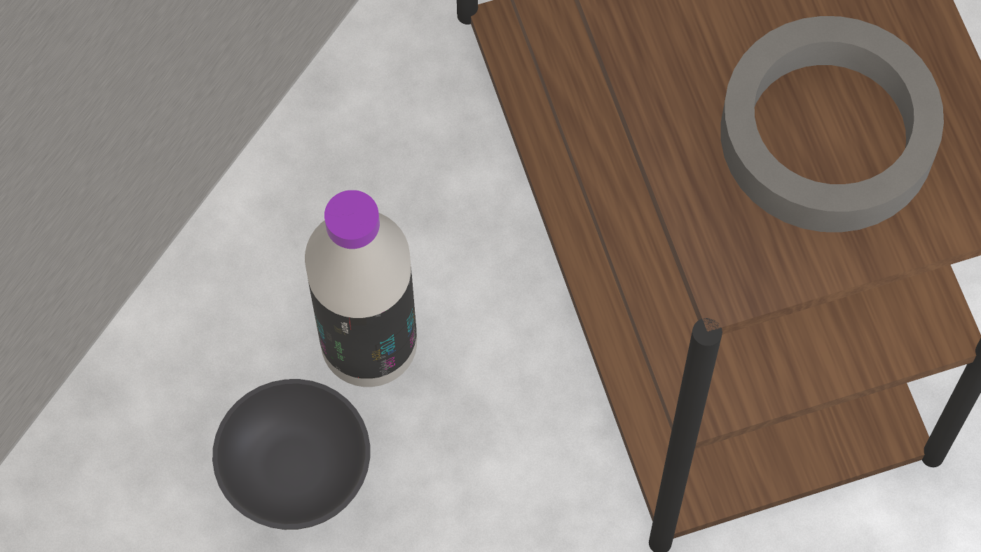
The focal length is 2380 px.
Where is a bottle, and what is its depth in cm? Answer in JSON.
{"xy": [361, 291], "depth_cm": 134.4}
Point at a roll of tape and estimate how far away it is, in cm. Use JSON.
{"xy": [855, 54], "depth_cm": 115.3}
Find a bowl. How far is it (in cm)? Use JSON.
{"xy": [291, 454], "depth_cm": 145.4}
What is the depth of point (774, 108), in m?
1.159
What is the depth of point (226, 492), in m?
1.418
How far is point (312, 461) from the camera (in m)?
1.453
